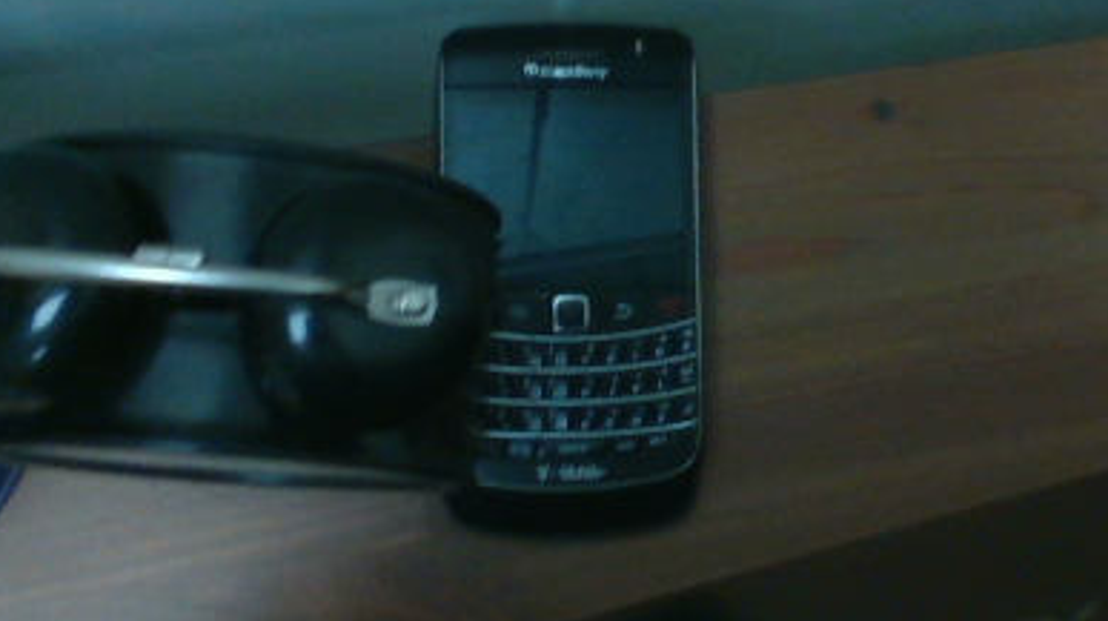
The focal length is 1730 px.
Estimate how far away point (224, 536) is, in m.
0.388
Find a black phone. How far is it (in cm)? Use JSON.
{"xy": [565, 124], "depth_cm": 39.2}
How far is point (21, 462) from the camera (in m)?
0.305
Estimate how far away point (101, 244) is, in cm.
27.9
